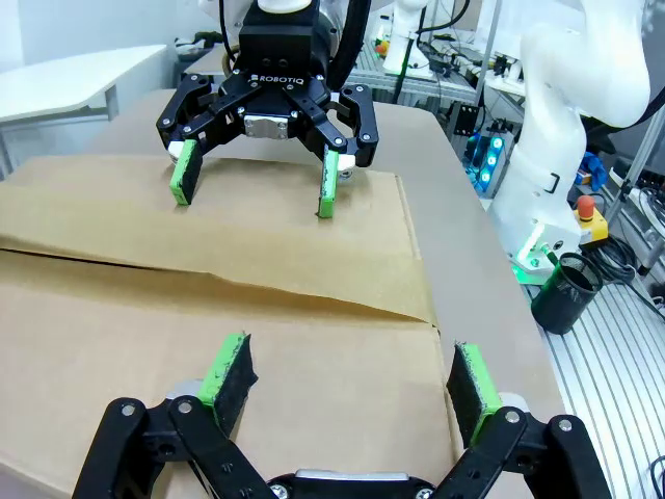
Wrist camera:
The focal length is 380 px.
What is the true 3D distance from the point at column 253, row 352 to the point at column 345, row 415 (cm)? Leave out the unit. 4.9
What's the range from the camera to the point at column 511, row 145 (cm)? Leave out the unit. 187.8
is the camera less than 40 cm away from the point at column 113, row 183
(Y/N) Y.
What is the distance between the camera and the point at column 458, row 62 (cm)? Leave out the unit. 162.7
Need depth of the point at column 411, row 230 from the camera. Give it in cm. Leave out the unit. 23.3
